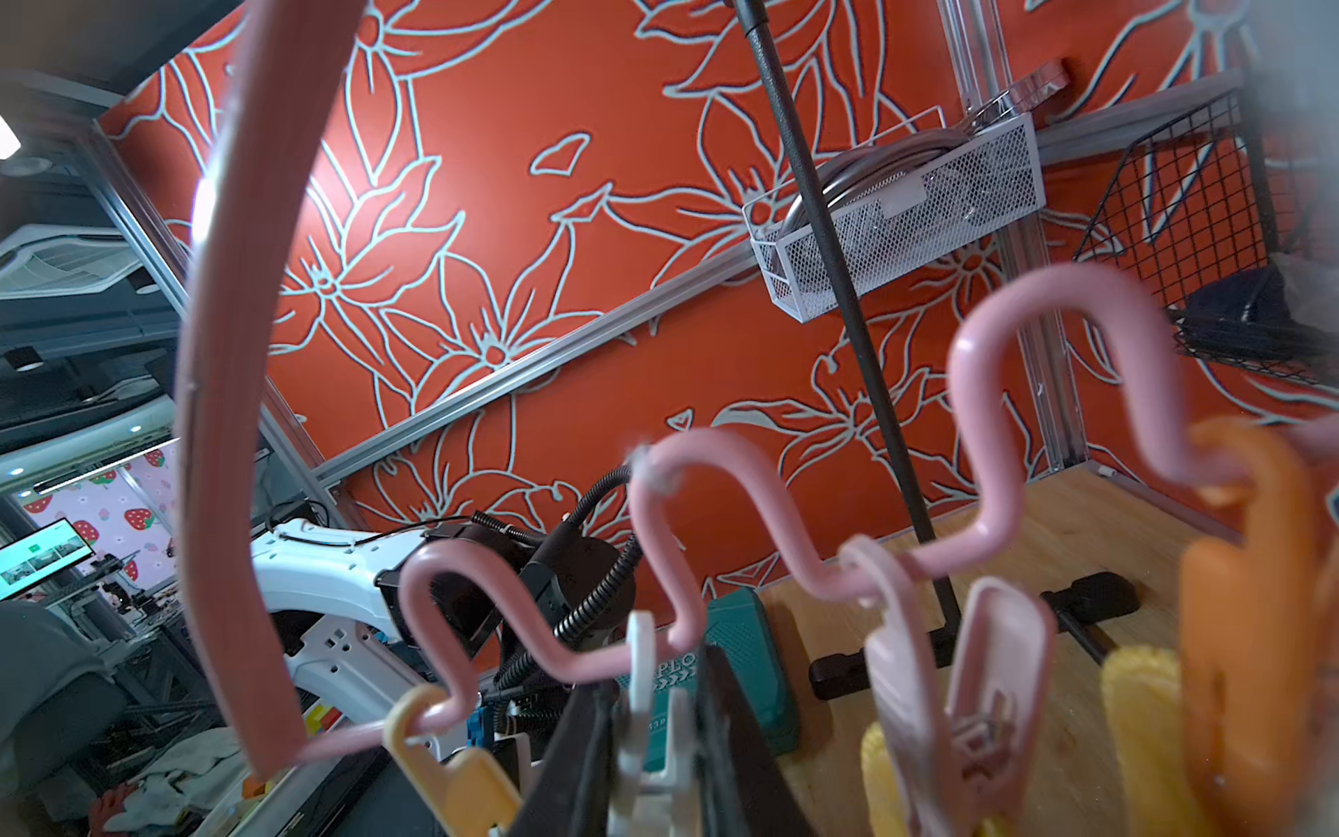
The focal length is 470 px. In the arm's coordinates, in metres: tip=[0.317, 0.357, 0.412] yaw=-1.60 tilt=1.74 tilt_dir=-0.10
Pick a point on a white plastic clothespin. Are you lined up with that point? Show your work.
White plastic clothespin: at (643, 695)
Spot straight below the gripper: (658, 675)
Gap right in the image ≈ -0.002 m
Gap up in the image ≈ -0.007 m
Image right, in the arm's axes = (cos(yaw), sin(yaw)) = (cos(-1.60), sin(-1.60)) = (-0.029, -1.000)
Image up, in the arm's axes = (-sin(yaw), cos(yaw)) = (1.000, -0.029)
Move = gap right × image right + gap up × image up = -0.002 × (-0.029, -1.000) + (-0.007) × (1.000, -0.029) = (-0.007, 0.002) m
Goal = tip + move = (0.317, 0.357) + (-0.007, 0.002) = (0.310, 0.359) m
Length of the move = √((-0.007)² + 0.002²) = 0.007 m
Lined up (within 0.02 m)? 0.007 < 0.02, so yes
